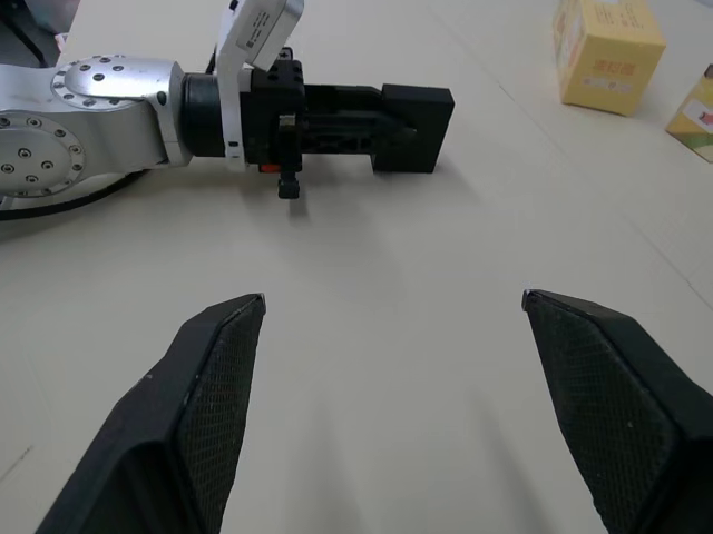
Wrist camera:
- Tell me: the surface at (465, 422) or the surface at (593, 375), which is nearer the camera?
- It looks like the surface at (593, 375) is nearer.
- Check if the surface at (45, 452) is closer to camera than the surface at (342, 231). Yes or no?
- yes
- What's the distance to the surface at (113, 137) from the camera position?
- Estimated at 0.232 m.
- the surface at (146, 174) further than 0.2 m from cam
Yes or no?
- yes
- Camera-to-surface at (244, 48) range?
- The depth is 0.208 m.
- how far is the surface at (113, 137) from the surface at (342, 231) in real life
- The distance is about 0.135 m.
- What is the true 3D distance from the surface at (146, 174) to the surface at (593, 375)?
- My estimate is 0.281 m.
